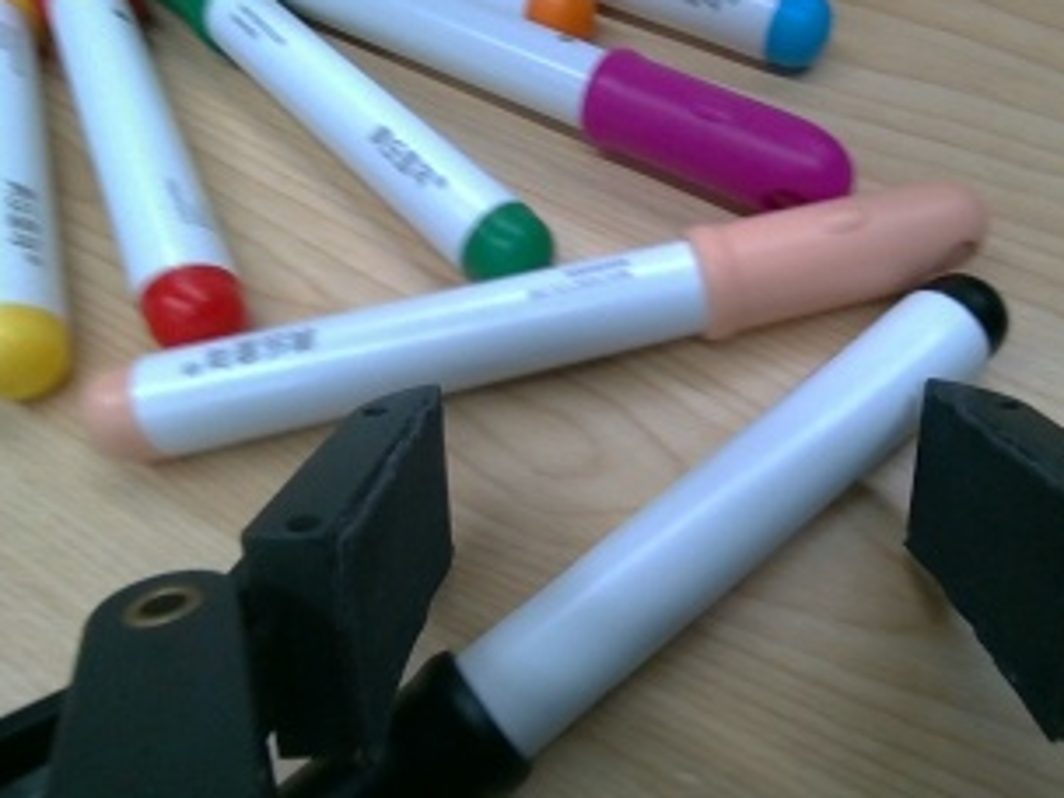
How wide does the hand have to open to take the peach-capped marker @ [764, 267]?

approx. 1.3 cm

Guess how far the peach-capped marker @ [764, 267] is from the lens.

approx. 11.0 cm

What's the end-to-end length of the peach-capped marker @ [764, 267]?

approx. 13.4 cm

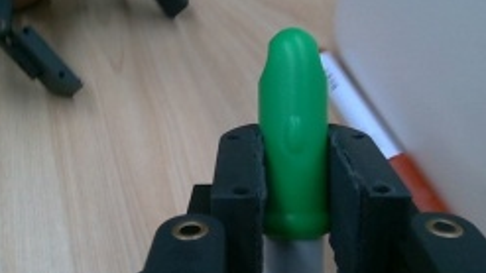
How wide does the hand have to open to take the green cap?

approx. 1.4 cm

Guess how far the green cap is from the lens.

approx. 10.0 cm

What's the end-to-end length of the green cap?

approx. 5.1 cm

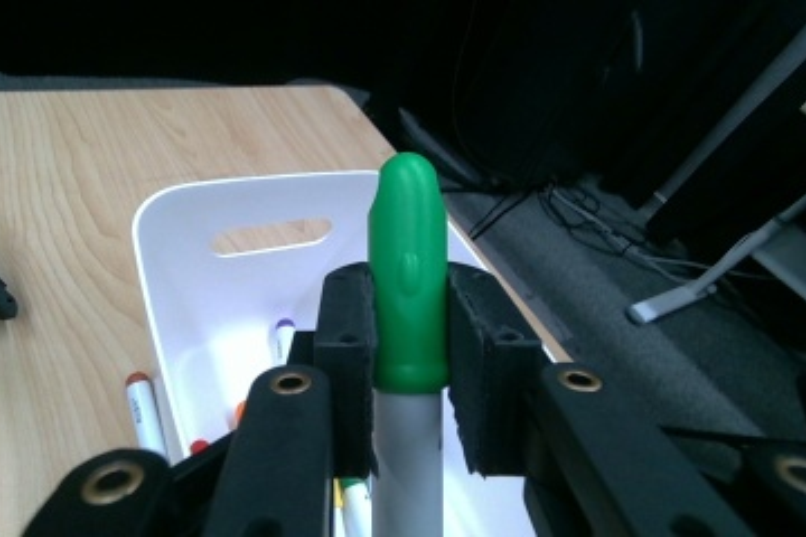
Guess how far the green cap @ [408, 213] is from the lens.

approx. 10.2 cm

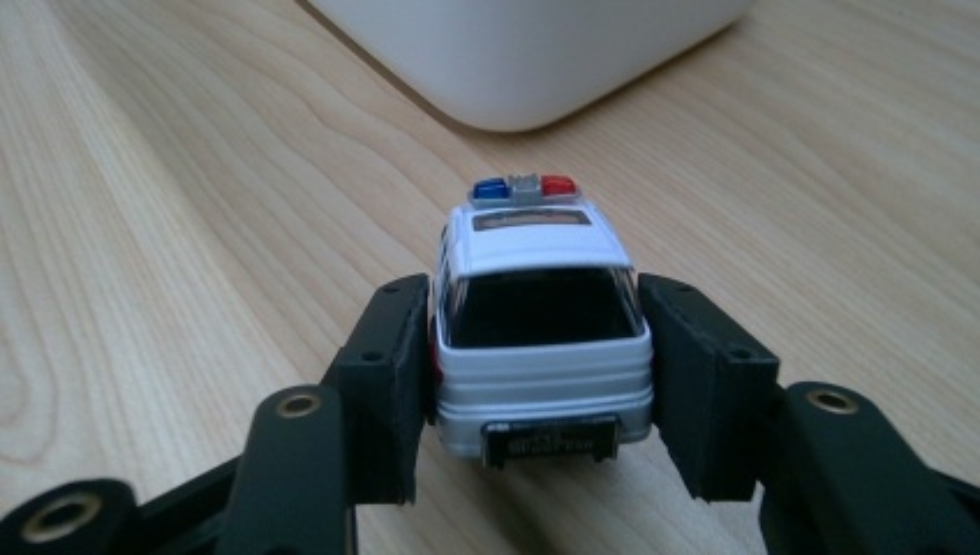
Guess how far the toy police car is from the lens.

approx. 7.8 cm

